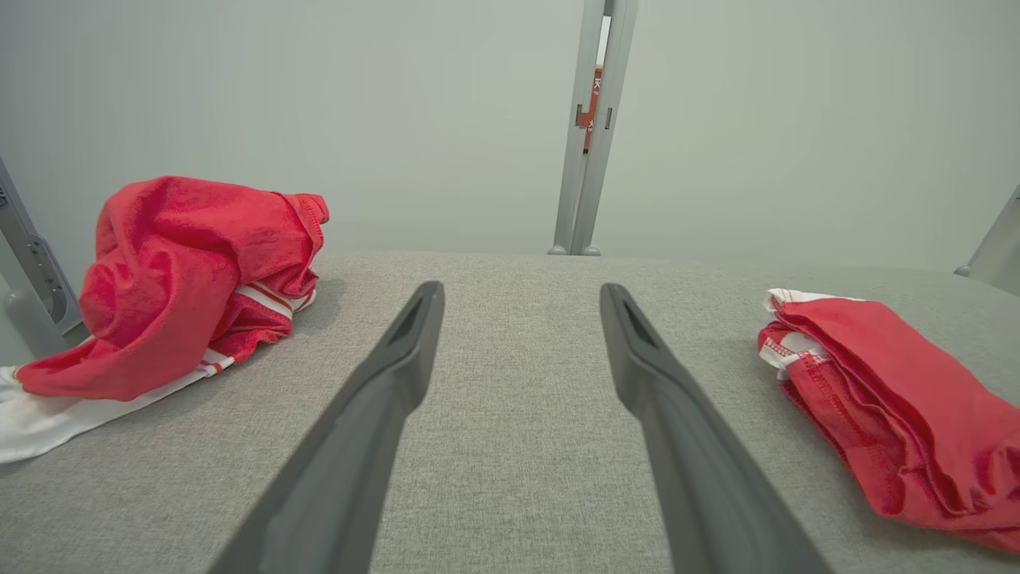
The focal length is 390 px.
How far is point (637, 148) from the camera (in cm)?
68.6
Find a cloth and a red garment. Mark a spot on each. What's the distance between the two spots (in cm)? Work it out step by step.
Cloth: at (919, 429), depth ~ 18.8 cm
Red garment: at (196, 237), depth ~ 23.9 cm
Gap across the image ~ 41.9 cm
Depth gap = 23.9 - 18.8 = 5.1 cm
Straight-line distance = sqrt(gap across the image**2 + depth gap**2) = sqrt(41.9**2 + 5.1**2) = 42.2 cm
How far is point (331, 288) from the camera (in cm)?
35.3
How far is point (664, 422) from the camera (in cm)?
6.7
